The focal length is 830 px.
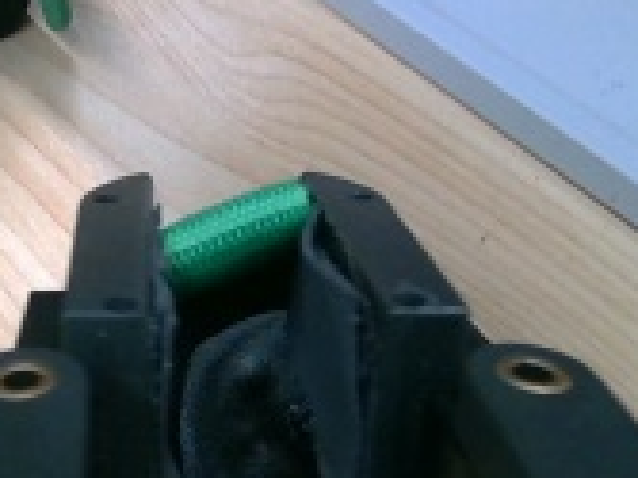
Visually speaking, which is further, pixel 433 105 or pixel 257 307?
pixel 433 105

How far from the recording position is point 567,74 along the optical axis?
0.22m

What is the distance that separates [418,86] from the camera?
22.4 centimetres

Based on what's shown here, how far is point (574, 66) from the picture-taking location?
0.22 m

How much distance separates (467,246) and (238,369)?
4.07 inches

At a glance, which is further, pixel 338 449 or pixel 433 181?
pixel 433 181

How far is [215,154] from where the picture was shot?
0.684 ft

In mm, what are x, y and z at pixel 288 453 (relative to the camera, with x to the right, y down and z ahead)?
(-4, 26, 106)

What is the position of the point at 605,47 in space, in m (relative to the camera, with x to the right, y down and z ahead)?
(0.069, -0.048, 0.220)

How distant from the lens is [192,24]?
0.750 feet

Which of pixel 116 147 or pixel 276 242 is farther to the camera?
pixel 116 147

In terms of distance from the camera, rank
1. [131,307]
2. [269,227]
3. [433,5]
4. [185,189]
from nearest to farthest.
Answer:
[131,307]
[269,227]
[185,189]
[433,5]

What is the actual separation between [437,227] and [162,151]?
0.07 m

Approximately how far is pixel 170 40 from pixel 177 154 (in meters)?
0.04

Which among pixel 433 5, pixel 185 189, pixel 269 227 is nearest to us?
pixel 269 227

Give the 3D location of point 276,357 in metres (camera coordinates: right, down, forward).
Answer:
(-0.006, 0.015, 0.111)

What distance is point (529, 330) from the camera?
19.4cm

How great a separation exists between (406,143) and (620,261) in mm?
55

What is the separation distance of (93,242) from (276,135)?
13.0cm

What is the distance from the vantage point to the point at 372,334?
0.08 m

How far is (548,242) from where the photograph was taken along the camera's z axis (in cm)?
20.5

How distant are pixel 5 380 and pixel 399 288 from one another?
0.123 feet

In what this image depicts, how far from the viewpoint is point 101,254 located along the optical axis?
0.08 metres
